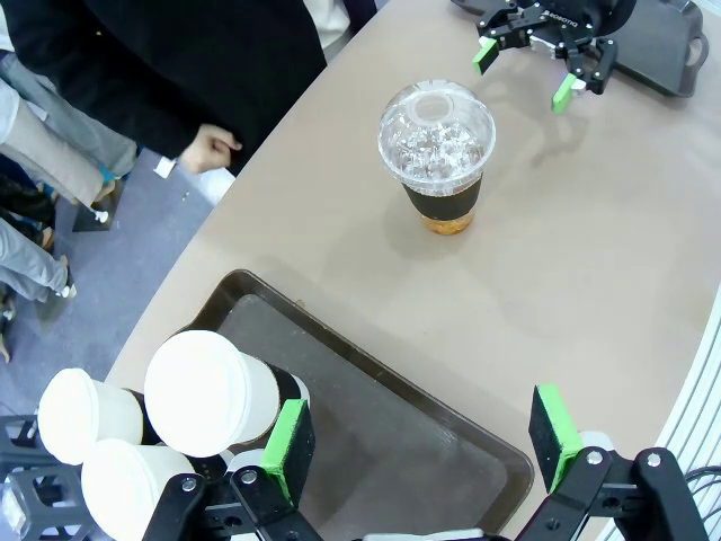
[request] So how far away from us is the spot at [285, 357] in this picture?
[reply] 430 mm, roughly.
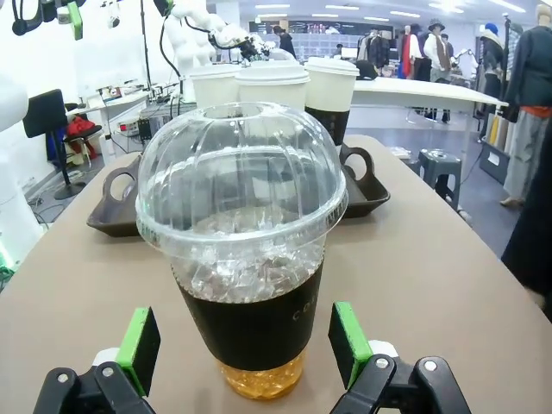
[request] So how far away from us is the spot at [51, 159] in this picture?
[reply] 2885 mm, roughly.
